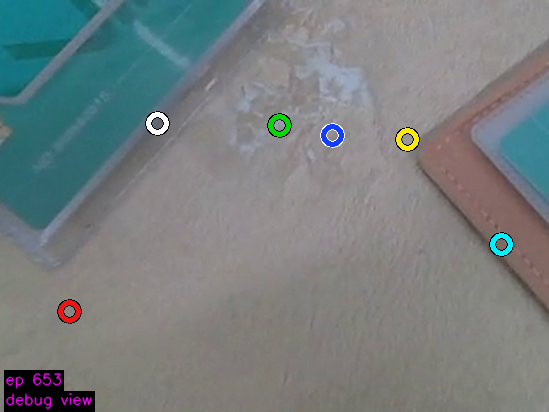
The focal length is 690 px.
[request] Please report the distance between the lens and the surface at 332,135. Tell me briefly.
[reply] I'd estimate 18.6 cm.
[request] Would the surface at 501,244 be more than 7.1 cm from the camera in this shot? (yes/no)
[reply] Yes
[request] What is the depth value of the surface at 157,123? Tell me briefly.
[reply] Depth: 19.1 cm.
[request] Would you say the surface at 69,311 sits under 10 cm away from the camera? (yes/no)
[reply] No
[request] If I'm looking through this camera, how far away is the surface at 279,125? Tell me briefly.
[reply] The depth is 18.9 cm.
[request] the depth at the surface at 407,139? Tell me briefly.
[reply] Depth: 18.3 cm.
